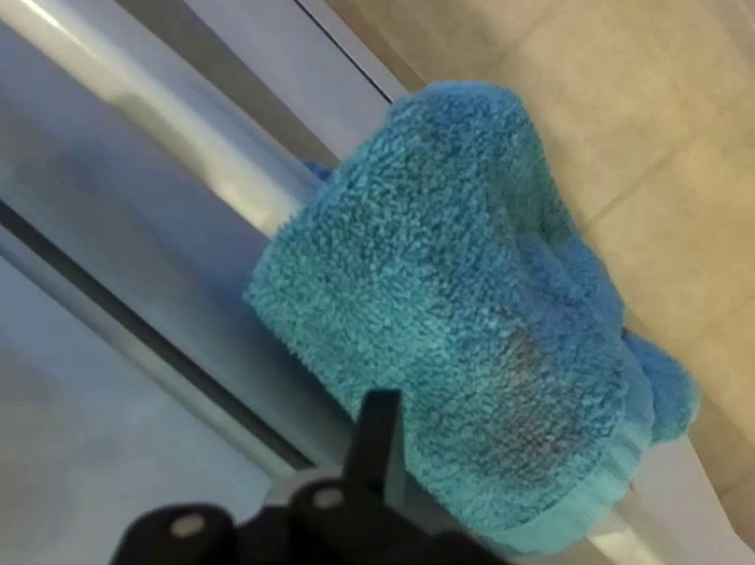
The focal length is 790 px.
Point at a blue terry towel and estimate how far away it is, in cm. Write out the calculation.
Pixel: (433, 292)
Edge pixels: (344, 164), (638, 462)
Size in the image = √((638 − 344)² + (462 − 164)²) = 419 px
True size ≈ 11.2 cm
Distance = focal length × true size ÷ size in the image = 790 × 11.2 ÷ 419 = 21.1 cm
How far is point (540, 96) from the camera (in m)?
0.912
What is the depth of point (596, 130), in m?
0.928
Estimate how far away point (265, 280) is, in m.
0.200
